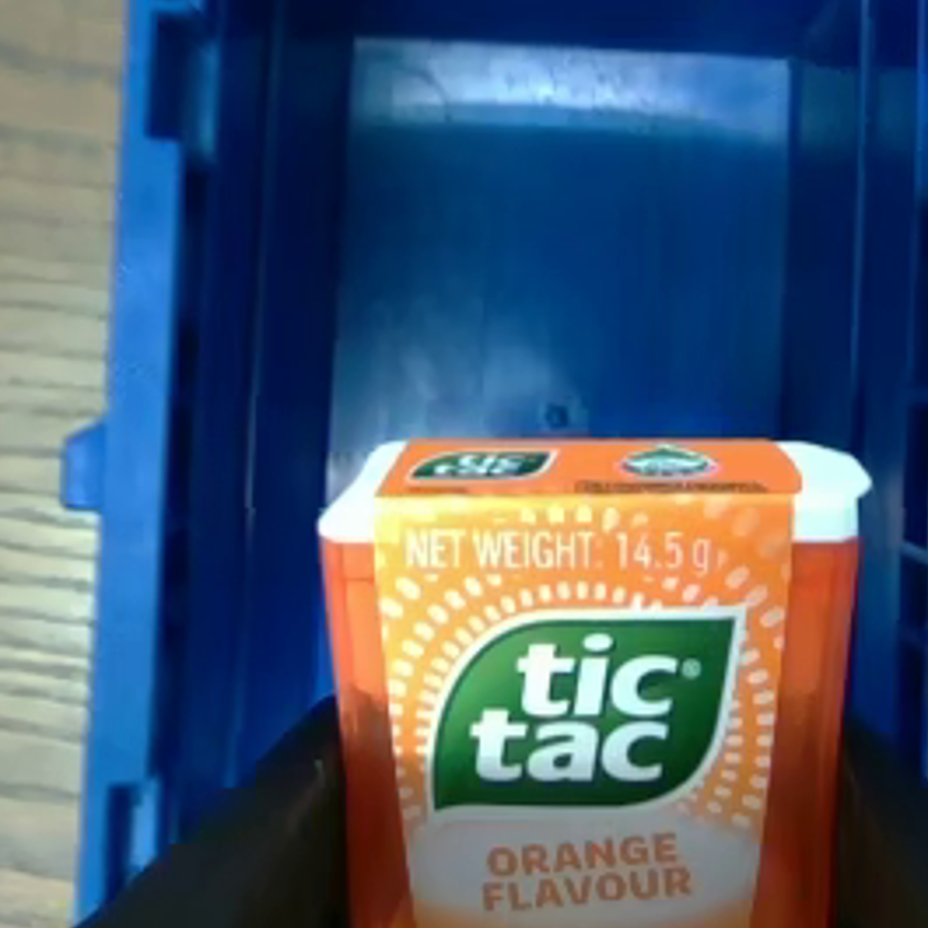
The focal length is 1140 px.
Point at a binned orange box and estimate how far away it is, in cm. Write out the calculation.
Location: (586, 586)
Edge pixels: (341, 712), (842, 712)
Size in pixels = 842 − 341 = 501 px
Real size ≈ 3.5 cm
Depth = focal length × real size / size in pixels = 1140 × 3.5 / 501 = 8.0 cm
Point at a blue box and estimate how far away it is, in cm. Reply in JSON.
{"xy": [586, 173], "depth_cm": 20.1}
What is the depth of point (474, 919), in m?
0.082
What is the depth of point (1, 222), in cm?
20.1
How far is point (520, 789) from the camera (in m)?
0.080
